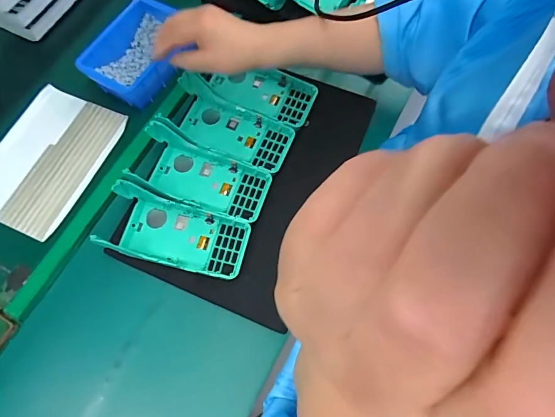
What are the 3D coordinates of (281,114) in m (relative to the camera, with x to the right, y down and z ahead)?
(0.006, -0.134, 0.519)

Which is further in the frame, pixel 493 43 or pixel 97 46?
pixel 97 46

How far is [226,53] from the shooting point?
0.406 metres

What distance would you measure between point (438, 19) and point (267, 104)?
241 millimetres

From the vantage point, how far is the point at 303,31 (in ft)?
1.350

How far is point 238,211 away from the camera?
18.60 inches

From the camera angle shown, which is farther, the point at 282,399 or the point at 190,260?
the point at 190,260

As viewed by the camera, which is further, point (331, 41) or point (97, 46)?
point (97, 46)

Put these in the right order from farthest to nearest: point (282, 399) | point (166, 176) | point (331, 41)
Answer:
point (166, 176), point (331, 41), point (282, 399)

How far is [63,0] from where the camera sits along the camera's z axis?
0.576 metres

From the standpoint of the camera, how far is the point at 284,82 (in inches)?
20.76

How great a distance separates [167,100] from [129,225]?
0.188 meters

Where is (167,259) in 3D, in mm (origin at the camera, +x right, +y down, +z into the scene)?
(-134, 62, 445)

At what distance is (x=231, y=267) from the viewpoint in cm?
44.6

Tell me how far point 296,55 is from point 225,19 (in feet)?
0.291

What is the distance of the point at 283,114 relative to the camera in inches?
20.45

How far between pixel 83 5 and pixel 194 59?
34.3 centimetres

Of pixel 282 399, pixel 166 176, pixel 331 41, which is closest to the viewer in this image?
pixel 282 399

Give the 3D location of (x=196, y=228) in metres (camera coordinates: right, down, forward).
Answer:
(-0.102, 0.025, 0.461)

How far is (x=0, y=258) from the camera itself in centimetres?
44.2

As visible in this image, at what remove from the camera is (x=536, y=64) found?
0.677ft

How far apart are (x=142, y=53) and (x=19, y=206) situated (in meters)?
0.275

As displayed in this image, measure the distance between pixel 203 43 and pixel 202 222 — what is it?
20.9 centimetres
